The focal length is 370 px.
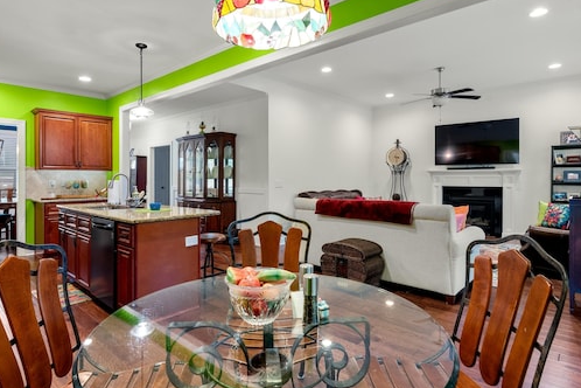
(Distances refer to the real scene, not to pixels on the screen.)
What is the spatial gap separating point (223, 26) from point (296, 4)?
0.40 m

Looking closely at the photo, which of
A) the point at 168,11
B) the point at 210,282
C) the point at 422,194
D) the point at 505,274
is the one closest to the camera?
the point at 505,274

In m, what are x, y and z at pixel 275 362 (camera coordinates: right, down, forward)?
(-0.05, 0.60, 1.31)

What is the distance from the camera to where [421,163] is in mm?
8101

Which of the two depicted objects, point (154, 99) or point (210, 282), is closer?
point (210, 282)

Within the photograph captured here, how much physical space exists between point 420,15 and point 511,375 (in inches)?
93.9

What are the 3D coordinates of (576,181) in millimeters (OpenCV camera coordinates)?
(4686, -194, 6206)

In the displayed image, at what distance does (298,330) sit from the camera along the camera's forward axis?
5.28ft

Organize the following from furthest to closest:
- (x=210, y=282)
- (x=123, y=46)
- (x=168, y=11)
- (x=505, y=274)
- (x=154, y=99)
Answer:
(x=154, y=99), (x=123, y=46), (x=168, y=11), (x=210, y=282), (x=505, y=274)

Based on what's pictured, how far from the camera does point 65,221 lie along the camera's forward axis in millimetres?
4046

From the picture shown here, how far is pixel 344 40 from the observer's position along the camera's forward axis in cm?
314

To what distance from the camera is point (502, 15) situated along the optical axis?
12.9ft

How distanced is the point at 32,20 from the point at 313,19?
135 inches

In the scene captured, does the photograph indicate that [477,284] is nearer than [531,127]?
Yes

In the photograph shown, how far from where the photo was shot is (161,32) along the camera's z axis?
401 cm

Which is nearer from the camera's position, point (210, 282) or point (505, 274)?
point (505, 274)

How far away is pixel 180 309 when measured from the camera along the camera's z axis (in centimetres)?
190

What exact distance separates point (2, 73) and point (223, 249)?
4.08m

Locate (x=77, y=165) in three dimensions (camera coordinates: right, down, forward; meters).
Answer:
(-3.51, -0.47, 6.13)

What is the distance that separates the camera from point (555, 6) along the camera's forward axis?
376 cm

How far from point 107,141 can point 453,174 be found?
6.59 metres

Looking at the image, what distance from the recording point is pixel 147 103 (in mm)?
5789

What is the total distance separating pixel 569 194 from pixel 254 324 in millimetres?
6898
